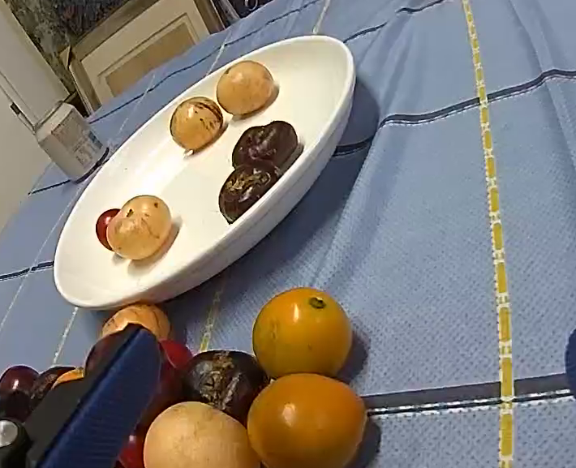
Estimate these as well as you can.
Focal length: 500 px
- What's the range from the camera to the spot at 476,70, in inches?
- Roughly 10.7 in.
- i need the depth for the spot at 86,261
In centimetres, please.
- Depth: 34.8 cm.
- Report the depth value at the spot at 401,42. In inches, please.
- It's about 13.7 in away.
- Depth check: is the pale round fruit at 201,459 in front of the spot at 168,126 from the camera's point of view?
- Yes.
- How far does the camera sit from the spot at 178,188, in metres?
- 0.376 m.
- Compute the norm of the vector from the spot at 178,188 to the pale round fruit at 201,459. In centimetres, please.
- I'd say 25.1 cm.
